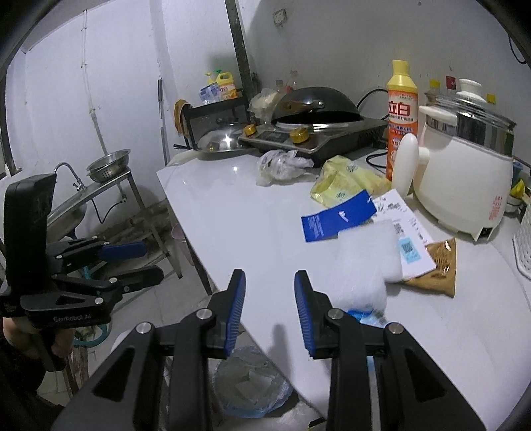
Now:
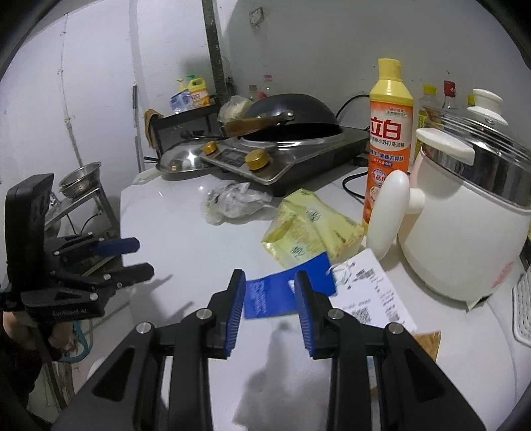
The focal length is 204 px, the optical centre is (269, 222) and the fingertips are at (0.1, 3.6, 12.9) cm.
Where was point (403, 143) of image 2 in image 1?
[412, 118]
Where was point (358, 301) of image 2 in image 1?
[392, 219]
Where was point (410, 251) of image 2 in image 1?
[423, 193]
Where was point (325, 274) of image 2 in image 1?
[366, 202]
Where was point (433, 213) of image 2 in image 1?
[436, 161]
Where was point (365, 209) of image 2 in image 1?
[387, 169]
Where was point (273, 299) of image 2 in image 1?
[328, 226]
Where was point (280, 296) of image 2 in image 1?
[333, 224]
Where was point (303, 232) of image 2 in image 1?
[344, 182]
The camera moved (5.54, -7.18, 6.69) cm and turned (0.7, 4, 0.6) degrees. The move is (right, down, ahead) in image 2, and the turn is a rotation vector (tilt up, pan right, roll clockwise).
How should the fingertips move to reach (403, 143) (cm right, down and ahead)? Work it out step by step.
In image 1: (412, 118)
Lens distortion: too large to triangulate
Depth by eye ≈ 17.2 cm
Right of the camera ≈ 14.4 cm
Down from the camera ≈ -8.5 cm
From the fingertips = (right, down, depth) - fingertips = (14.4, -8.5, 17.2) - (0.1, 3.6, 12.9) = (14.3, -12.1, 4.3) cm
Between the fingers? no
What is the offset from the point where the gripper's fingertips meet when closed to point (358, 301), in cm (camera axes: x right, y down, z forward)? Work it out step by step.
In image 1: (392, 219)
Lens distortion: too large to triangulate
Depth by eye ≈ 16.1 cm
Right of the camera ≈ 8.1 cm
Down from the camera ≈ 7.2 cm
From the fingertips = (right, down, depth) - fingertips = (8.1, 7.2, 16.1) - (0.1, 3.6, 12.9) = (8.0, 3.6, 3.2) cm
Between the fingers? no
